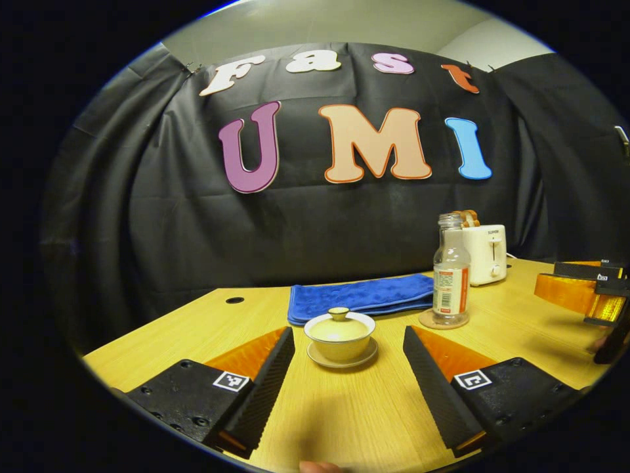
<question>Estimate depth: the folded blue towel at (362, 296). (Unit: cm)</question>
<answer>~39.5 centimetres</answer>
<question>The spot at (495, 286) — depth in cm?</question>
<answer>~35.0 centimetres</answer>
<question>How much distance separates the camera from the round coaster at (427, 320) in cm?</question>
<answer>~28.6 centimetres</answer>
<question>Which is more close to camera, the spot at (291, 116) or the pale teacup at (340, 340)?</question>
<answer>the pale teacup at (340, 340)</answer>
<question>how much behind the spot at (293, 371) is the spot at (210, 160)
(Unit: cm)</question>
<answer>~42.7 centimetres</answer>
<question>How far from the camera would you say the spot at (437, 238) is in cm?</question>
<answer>~59.0 centimetres</answer>
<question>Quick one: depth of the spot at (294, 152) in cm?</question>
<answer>~60.2 centimetres</answer>
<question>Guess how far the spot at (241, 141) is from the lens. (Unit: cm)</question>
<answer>~61.2 centimetres</answer>
